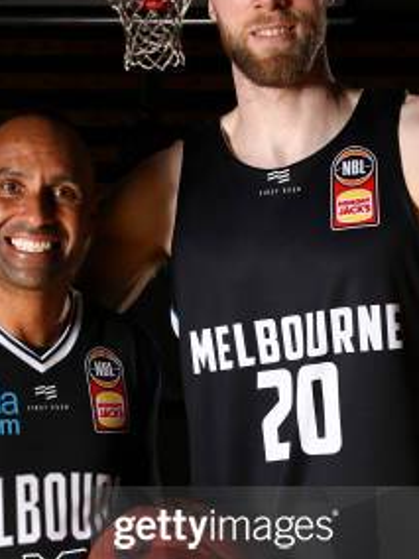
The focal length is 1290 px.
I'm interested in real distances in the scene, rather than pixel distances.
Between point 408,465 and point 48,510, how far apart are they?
23.2 inches

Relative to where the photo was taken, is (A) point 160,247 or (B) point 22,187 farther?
(A) point 160,247

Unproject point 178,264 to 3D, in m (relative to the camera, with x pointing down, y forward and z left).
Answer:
(-0.02, 2.17, 0.05)

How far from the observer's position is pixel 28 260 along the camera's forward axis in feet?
6.17

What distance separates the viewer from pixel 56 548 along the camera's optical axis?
5.94ft

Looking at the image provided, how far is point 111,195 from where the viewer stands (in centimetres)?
232

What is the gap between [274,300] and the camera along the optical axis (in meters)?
2.08

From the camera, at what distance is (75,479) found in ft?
6.04

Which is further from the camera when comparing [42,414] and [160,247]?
[160,247]

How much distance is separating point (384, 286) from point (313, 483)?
1.08ft

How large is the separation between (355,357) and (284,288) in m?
0.16

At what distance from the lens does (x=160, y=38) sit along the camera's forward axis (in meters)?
6.44

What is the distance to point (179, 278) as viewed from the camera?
217cm

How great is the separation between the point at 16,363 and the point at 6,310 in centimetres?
8

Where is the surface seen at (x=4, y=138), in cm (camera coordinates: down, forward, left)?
(-21, 194, 31)

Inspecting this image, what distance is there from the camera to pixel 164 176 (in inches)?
89.2

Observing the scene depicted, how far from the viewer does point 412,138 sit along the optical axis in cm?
209

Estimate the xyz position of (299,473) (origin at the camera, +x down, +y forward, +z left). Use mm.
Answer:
(308, 2052, -144)

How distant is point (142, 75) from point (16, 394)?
6.74 m

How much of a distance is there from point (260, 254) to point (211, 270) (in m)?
0.09
